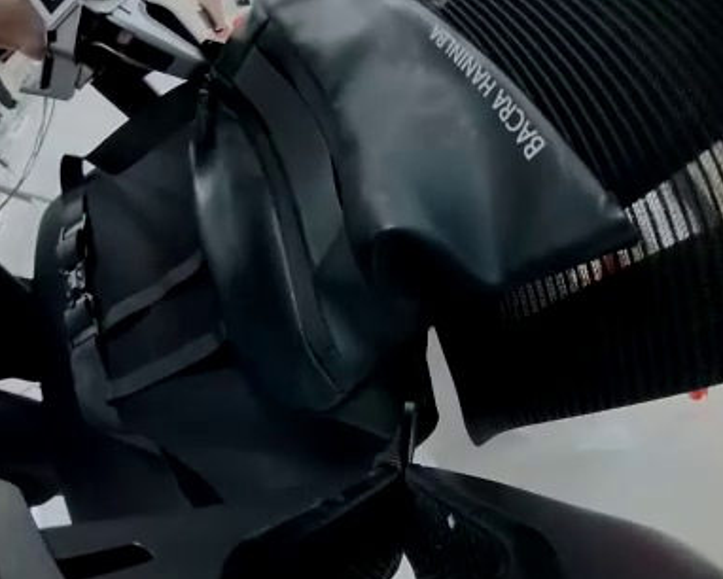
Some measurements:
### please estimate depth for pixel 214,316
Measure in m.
approximately 0.274 m

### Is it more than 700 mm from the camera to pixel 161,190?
no

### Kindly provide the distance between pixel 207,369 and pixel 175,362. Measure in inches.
approximately 1.5 in

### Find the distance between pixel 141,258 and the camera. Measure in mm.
approximately 284 mm

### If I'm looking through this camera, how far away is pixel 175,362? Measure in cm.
approximately 25.8 cm

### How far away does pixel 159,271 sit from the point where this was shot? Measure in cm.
approximately 28.6 cm

